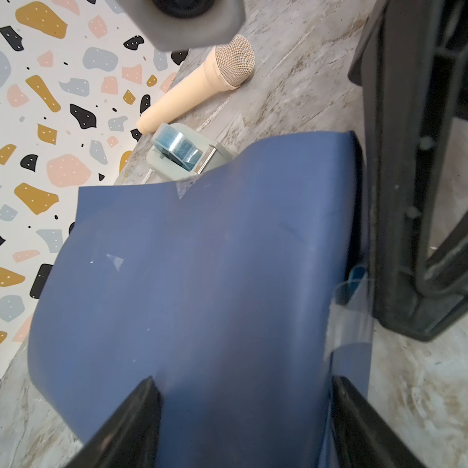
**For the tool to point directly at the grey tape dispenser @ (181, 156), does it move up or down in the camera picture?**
Up

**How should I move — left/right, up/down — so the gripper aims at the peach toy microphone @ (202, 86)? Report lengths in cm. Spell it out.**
Five centimetres left and eleven centimetres up

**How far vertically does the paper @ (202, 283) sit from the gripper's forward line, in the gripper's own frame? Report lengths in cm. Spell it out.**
Three centimetres up

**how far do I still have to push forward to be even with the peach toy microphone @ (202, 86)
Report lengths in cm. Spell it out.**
Thirty-three centimetres

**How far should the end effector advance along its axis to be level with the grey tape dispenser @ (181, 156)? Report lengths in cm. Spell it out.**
Twenty centimetres

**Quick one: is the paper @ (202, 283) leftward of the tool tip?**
Yes

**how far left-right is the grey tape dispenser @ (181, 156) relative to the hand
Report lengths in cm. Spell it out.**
Six centimetres left

